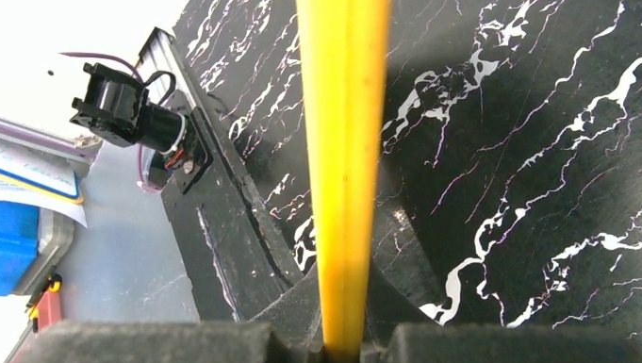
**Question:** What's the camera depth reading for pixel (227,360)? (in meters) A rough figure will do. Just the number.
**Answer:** 0.03

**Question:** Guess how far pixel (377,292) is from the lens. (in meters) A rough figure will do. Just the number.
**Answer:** 0.10

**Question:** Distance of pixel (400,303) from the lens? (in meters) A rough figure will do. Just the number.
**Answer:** 0.09

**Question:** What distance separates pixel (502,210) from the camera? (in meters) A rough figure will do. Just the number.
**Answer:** 0.28

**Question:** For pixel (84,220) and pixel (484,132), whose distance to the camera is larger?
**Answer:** pixel (84,220)

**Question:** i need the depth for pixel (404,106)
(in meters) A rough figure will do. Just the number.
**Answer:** 0.36

